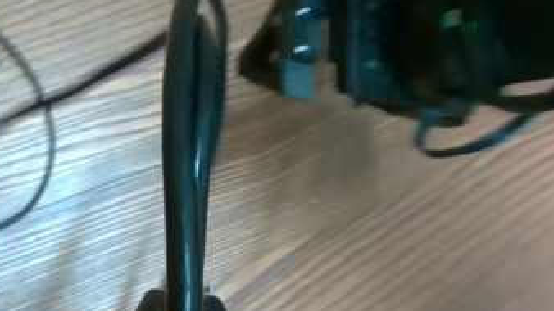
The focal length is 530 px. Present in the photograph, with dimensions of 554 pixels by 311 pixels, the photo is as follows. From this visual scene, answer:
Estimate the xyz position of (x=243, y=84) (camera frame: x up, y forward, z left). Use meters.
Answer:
(0.057, 0.424, 0.028)

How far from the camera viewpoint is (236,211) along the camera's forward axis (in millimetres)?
393

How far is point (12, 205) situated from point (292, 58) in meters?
0.201

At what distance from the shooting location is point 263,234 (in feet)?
1.304

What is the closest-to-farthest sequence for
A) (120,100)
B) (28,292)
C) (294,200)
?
(28,292) → (120,100) → (294,200)

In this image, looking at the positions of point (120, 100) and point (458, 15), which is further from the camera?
point (120, 100)

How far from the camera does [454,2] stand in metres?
0.264

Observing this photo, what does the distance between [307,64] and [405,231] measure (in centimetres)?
21.0

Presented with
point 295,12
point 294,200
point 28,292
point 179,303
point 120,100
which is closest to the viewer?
point 179,303

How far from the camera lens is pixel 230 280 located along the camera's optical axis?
377mm

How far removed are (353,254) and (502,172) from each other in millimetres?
180

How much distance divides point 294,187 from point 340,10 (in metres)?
0.166

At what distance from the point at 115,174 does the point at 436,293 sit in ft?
0.885

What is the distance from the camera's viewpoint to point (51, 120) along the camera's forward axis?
35.0 cm

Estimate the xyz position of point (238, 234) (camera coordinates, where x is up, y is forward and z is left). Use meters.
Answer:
(-0.057, 0.389, 0.029)

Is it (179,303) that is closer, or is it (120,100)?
(179,303)

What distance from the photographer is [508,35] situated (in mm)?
245

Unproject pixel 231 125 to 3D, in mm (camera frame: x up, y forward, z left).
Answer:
(23, 409, 36)

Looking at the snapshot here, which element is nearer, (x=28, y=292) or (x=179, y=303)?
(x=179, y=303)

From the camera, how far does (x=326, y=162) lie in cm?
43.8

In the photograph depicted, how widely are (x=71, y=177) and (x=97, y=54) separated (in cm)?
9.5

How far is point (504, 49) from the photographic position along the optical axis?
0.250 meters

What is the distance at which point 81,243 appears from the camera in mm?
338
